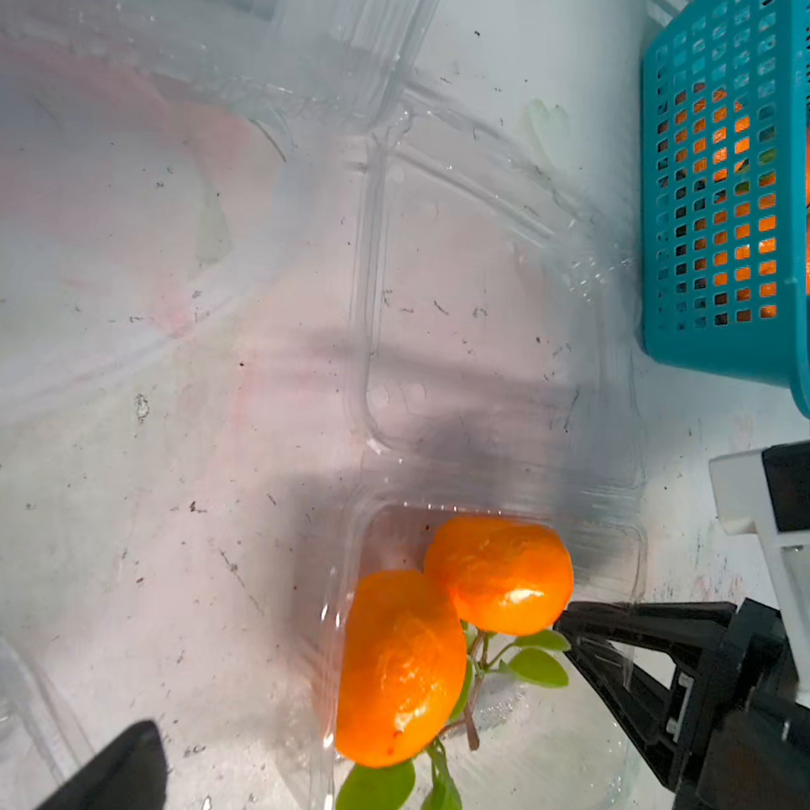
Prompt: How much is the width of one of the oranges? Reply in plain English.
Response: 4.4 cm or so.

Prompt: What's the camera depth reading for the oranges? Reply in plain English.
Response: Approximately 19.9 cm.

